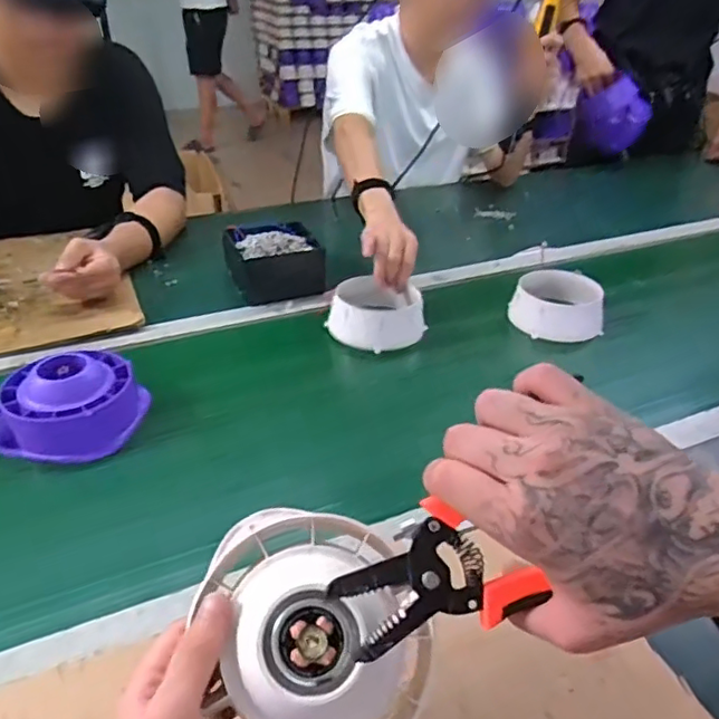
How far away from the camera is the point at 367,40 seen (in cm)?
117.1

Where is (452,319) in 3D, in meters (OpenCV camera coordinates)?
(0.134, -0.057, 0.915)

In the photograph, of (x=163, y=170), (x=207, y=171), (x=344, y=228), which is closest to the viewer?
(x=163, y=170)

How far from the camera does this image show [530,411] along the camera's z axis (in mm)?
298

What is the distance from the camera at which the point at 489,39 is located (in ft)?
4.157

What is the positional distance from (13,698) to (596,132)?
5.158 feet

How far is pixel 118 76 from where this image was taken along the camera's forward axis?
3.378 ft

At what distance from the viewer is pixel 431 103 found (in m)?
1.262

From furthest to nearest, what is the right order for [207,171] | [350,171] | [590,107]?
[207,171] → [590,107] → [350,171]

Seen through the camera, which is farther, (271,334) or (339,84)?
(339,84)

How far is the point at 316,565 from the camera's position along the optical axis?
0.338 metres

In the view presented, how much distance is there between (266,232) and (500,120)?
2.177ft

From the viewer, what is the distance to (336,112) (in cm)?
112.1

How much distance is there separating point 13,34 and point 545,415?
38.61 inches

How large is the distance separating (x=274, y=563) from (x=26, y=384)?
0.439 m

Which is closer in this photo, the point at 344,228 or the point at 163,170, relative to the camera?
the point at 163,170

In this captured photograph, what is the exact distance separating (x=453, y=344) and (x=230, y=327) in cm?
30.4

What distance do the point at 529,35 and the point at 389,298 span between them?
828 mm

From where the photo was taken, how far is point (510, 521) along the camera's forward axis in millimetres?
274

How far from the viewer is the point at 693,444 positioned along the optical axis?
2.193 ft

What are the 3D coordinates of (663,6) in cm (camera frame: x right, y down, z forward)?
(67.8, -78.8, 142.2)

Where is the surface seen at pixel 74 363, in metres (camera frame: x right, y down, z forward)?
(-0.299, 0.004, 0.668)

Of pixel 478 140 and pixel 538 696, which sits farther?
pixel 478 140
